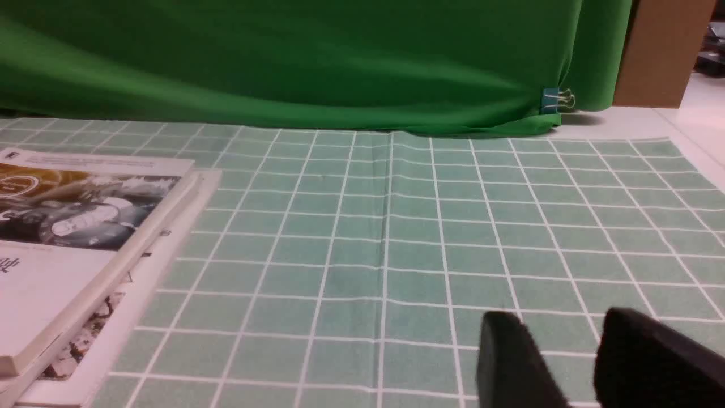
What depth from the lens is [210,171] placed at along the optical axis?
497 millimetres

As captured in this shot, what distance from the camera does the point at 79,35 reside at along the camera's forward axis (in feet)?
1.889

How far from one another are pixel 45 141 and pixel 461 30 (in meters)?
0.454

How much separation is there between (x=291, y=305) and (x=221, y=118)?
331 mm

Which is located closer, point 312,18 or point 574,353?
point 574,353

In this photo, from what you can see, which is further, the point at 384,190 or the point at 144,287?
the point at 384,190

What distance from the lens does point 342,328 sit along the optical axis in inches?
13.03

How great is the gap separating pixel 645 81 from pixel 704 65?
10.53 inches

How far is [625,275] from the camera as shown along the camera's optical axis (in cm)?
38.7

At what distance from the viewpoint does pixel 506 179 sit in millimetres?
509

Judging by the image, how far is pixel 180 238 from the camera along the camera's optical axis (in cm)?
40.5

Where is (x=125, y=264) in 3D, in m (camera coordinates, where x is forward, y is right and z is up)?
(0.339, -0.163, -0.034)

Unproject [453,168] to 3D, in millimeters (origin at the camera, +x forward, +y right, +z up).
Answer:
(525, 83, 46)

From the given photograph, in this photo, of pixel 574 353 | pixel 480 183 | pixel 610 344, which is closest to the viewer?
pixel 610 344

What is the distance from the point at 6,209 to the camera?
1.209ft

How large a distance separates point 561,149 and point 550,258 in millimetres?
210

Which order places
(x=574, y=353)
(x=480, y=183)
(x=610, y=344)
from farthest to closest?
(x=480, y=183) > (x=574, y=353) > (x=610, y=344)

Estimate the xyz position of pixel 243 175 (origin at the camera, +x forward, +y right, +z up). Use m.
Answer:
(0.493, -0.125, 0.036)

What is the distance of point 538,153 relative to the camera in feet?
1.833

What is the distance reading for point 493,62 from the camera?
0.575 meters

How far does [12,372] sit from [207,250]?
6.07 inches

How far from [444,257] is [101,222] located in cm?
24.9
